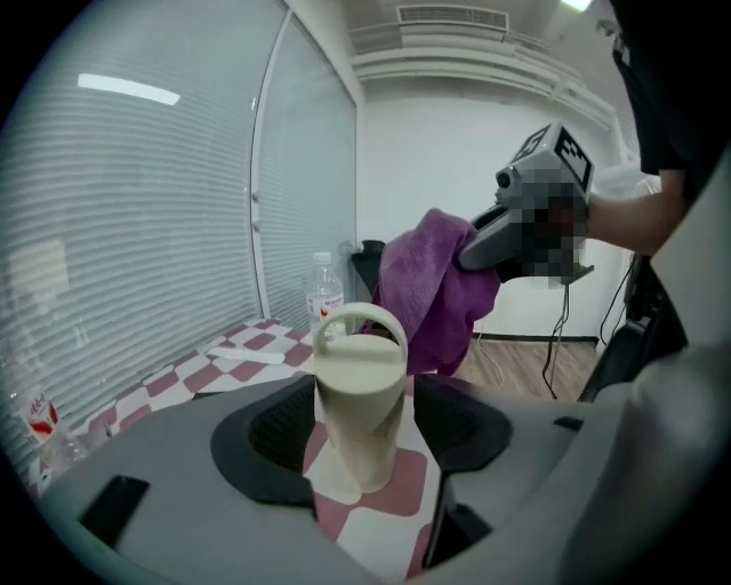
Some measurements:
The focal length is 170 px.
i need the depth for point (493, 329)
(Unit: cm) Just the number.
159.0
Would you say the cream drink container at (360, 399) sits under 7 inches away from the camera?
yes
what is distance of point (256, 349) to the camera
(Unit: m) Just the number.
0.391
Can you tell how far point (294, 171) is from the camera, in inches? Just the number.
27.1
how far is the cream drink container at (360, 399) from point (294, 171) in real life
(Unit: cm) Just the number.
93.7
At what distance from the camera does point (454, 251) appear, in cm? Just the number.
13.3
